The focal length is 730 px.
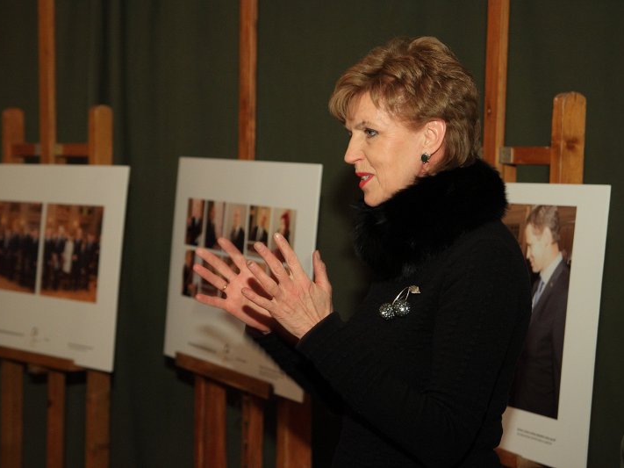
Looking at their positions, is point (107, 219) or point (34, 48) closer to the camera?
point (107, 219)

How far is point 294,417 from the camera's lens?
244cm

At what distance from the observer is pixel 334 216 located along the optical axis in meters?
2.63

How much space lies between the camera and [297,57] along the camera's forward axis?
267cm

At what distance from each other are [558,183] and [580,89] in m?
0.31

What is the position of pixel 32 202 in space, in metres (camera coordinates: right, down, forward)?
(-1.15, -0.13, 3.03)

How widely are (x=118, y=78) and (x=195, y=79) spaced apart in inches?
16.6

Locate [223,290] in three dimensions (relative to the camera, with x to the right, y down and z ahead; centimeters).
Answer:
(-19, 12, 158)

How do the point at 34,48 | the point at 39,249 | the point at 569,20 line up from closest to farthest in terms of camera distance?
the point at 569,20
the point at 39,249
the point at 34,48

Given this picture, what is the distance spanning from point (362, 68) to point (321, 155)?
1167 millimetres

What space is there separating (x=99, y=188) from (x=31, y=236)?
45 cm

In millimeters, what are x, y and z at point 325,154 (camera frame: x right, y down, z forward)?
(47, -284, 2639)

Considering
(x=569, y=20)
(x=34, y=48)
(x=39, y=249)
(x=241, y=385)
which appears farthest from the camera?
(x=34, y=48)

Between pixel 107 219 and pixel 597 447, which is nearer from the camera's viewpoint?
pixel 597 447

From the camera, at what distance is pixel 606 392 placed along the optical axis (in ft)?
6.64

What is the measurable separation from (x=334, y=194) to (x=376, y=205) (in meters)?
1.11

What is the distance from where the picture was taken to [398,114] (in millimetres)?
1432

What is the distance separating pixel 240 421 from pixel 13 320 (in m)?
1.02

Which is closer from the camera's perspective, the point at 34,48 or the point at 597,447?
the point at 597,447

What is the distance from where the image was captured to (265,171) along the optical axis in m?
2.40

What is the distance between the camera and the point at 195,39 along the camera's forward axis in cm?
298

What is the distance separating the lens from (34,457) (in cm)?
371

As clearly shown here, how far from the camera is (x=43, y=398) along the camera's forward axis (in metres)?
3.66
